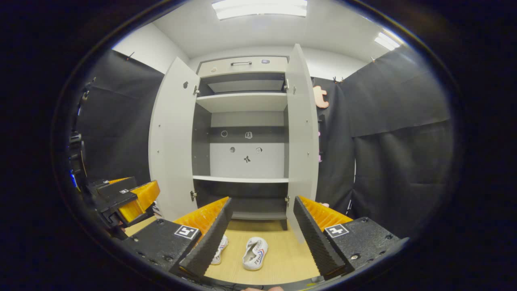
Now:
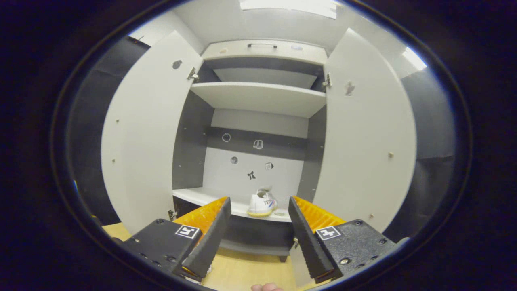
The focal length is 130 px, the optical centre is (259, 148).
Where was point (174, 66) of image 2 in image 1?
[184, 86]
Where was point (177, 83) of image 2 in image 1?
[187, 98]
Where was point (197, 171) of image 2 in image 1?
[205, 162]
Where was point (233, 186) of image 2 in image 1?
[234, 169]
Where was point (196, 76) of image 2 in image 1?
[198, 91]
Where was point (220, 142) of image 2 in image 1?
[220, 138]
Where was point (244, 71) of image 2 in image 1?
[230, 83]
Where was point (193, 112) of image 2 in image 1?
[198, 118]
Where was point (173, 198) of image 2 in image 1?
[194, 181]
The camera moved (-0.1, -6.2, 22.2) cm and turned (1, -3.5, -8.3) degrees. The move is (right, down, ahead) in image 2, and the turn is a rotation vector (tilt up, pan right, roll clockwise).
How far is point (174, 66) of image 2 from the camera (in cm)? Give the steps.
Match in image 1: (184, 86)
Lens distortion: too large to triangulate
Estimated depth ≈ 25.8 cm
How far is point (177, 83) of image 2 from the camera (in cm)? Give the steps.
Match in image 1: (187, 98)
Lens distortion: too large to triangulate
Estimated depth ≈ 31.0 cm
